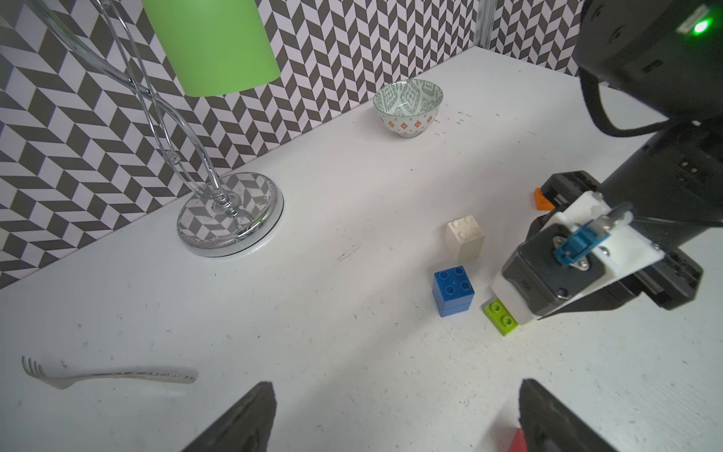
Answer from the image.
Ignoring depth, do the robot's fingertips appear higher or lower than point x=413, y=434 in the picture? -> Higher.
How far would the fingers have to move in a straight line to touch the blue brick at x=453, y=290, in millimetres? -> Roughly 165 millimetres.
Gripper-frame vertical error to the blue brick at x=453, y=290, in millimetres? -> Down 63 millimetres.
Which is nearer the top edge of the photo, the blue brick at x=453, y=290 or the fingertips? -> The blue brick at x=453, y=290.
